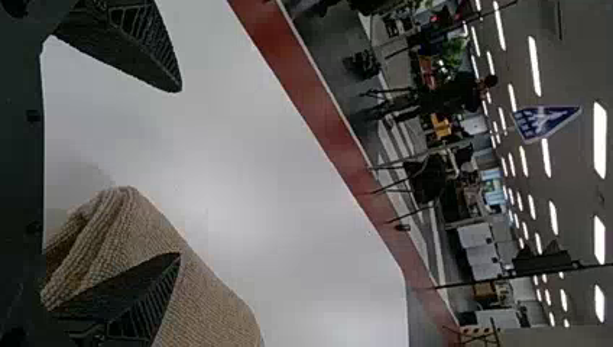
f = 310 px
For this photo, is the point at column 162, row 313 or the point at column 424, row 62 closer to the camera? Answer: the point at column 162, row 313
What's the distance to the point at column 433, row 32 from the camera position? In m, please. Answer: 5.71 metres
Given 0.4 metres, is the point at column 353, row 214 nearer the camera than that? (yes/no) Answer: no
